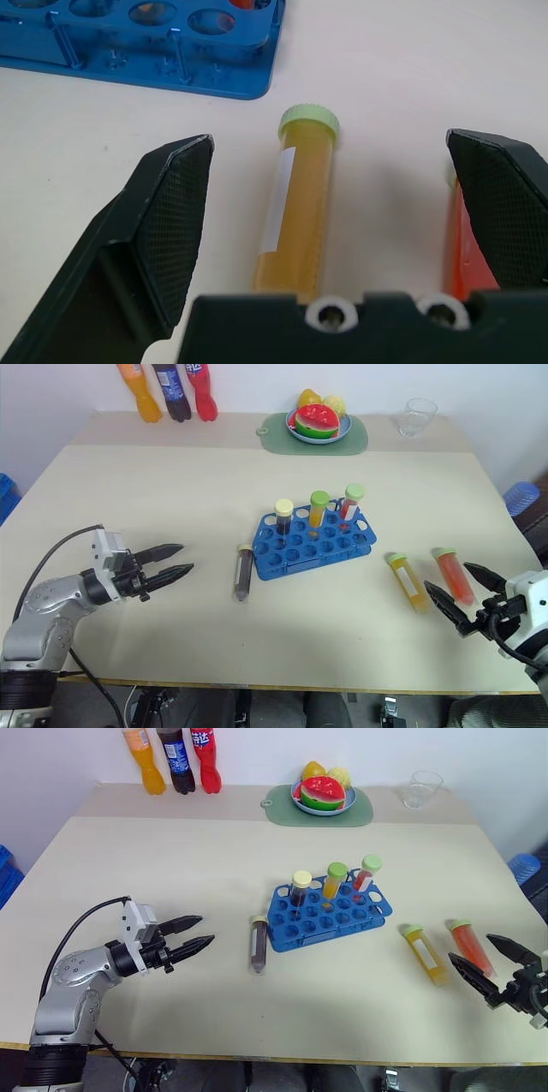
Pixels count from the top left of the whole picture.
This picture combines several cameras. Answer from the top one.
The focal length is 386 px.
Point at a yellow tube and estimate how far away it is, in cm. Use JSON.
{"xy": [295, 201], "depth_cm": 18.0}
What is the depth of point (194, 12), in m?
0.232
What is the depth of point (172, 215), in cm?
7.4
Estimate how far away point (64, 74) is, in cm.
24.0
